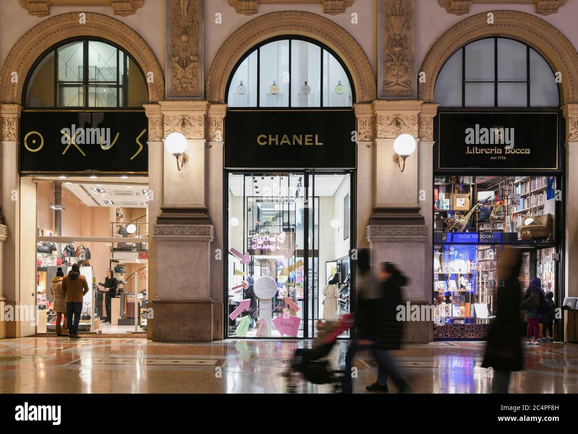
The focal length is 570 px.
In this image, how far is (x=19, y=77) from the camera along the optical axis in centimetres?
1343

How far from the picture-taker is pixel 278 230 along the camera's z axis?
13.4 metres

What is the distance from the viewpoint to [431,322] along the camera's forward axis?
42.5ft

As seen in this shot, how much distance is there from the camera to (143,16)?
1336 cm

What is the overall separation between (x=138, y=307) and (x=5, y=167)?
4.56 metres

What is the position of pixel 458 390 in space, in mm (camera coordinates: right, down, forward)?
(2399, 2453, 8024)

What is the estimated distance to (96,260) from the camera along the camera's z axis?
1430 centimetres

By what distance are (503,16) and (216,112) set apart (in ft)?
23.2

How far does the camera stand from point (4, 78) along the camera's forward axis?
1338 centimetres

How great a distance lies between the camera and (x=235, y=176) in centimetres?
1343

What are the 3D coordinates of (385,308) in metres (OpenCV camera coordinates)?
(1.20, 1.13, 7.06)

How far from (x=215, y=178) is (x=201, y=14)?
3.82 meters

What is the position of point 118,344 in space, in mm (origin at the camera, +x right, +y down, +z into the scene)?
(-3747, 2788, 12408)

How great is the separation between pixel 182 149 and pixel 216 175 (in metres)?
1.04

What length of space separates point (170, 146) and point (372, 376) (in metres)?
6.79

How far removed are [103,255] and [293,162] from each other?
17.6 ft

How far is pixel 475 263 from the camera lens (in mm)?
13454

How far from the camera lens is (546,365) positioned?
32.9 feet
